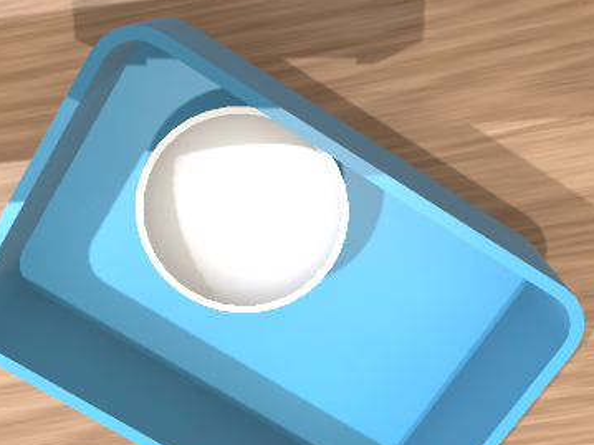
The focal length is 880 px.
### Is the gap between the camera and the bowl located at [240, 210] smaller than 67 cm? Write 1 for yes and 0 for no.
1

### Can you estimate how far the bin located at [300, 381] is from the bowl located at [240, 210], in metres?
They're about 0.090 m apart.

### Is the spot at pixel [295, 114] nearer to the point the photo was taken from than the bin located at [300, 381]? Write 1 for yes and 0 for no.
1

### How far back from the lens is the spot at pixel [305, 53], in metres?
Estimated at 0.381 m.

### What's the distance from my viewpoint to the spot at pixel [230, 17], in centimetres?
37.8 cm or so.

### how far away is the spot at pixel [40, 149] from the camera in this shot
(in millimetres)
Somewhere near 324 mm.

